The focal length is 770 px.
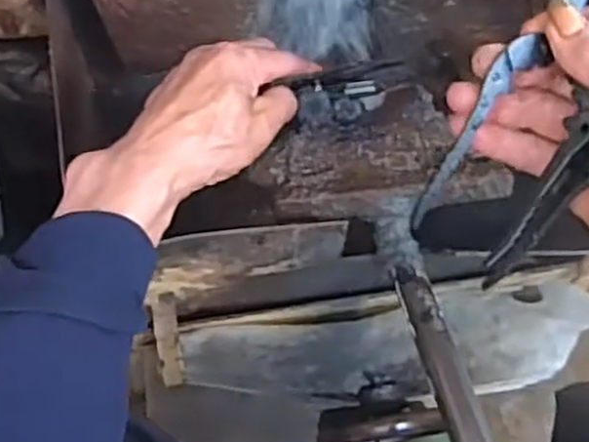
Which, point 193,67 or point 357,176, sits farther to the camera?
point 357,176

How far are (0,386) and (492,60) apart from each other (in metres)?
0.266

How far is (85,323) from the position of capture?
0.348 metres

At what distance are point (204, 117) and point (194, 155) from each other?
23mm

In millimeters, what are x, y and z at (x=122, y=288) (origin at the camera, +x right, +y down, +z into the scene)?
(-82, 32, 364)

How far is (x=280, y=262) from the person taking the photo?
1.636ft

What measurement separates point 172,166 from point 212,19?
27.3 centimetres

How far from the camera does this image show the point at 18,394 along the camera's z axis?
1.017ft

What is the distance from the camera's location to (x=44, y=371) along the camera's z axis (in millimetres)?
325

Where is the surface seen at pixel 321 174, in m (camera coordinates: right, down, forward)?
(0.016, -0.030, 0.491)

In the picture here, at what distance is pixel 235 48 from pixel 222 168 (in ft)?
0.237

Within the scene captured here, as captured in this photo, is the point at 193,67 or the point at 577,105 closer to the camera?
the point at 577,105

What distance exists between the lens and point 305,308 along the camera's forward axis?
56.7 centimetres

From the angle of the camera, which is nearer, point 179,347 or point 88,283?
point 88,283

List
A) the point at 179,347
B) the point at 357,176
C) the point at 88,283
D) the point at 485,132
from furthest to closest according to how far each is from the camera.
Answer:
the point at 179,347 → the point at 357,176 → the point at 485,132 → the point at 88,283

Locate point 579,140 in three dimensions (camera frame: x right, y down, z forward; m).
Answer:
(0.137, -0.039, 0.380)

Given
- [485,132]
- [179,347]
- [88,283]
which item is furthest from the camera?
[179,347]

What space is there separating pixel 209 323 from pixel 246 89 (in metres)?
0.197

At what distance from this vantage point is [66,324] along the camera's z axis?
341 mm

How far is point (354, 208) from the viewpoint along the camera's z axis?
0.486 meters

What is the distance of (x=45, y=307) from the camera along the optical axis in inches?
13.25

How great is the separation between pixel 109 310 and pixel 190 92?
0.130 m

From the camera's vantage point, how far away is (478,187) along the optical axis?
19.40 inches
